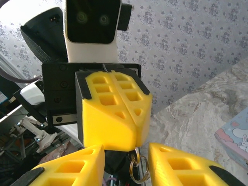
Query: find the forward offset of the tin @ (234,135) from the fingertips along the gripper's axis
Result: Roughly 6.8 in.
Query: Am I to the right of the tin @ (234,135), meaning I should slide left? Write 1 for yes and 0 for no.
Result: 0
